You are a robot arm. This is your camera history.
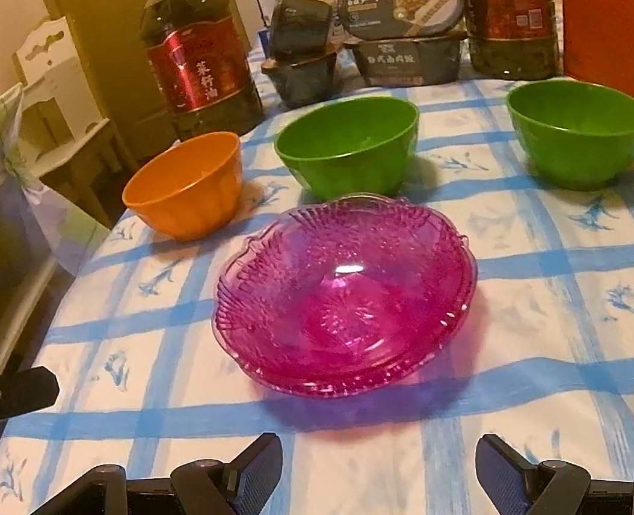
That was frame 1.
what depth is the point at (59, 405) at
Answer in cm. 37.4 cm
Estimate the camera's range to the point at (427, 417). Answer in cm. 26.1 cm
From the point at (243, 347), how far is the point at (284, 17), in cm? 55.4 cm
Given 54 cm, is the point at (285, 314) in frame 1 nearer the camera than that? Yes
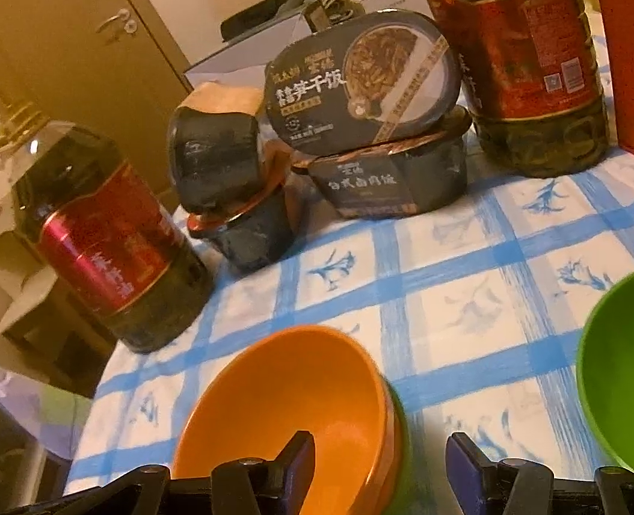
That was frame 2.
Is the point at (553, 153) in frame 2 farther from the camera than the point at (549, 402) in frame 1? Yes
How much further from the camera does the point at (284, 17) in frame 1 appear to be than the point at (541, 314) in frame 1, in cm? 34.2 cm
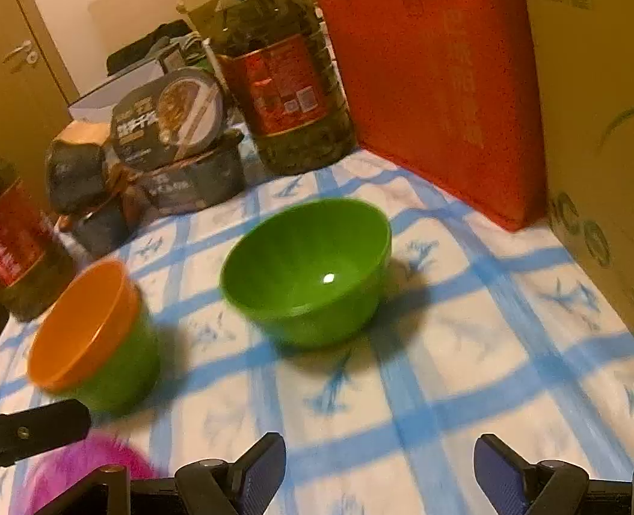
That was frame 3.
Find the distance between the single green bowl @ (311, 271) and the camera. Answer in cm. 44.2 cm
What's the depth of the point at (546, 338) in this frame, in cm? 31.0 cm
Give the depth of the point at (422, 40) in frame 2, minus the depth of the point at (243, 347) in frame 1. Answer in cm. 7.8 cm
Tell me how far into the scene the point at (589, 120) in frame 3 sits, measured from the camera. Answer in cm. 26.6 cm
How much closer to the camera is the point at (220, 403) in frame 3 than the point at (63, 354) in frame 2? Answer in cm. 121.9 cm
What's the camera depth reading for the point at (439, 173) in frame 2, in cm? 43.5 cm
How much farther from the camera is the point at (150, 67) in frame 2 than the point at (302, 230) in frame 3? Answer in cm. 118.3 cm
